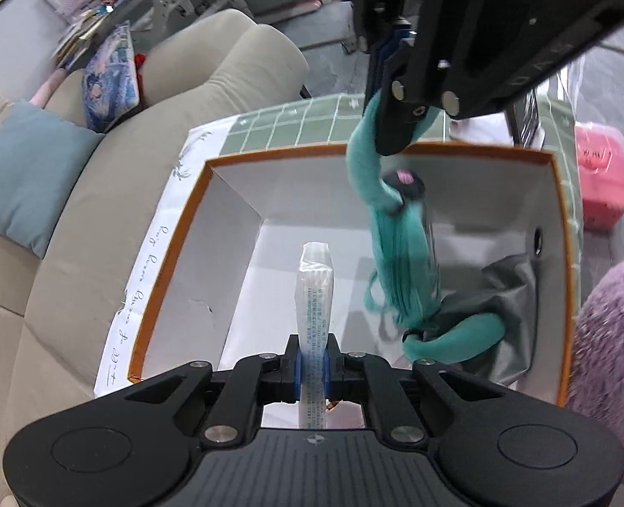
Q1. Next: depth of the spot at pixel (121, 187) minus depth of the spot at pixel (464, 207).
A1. 35.0 cm, approximately.

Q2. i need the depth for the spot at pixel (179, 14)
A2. It's about 120.9 cm away.

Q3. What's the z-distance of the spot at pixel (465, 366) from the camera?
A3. 20.0 cm or so.

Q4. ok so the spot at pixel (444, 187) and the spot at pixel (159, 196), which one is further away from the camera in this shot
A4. The spot at pixel (159, 196), it's more distant.

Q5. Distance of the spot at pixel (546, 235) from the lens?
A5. Close to 17.2 cm.

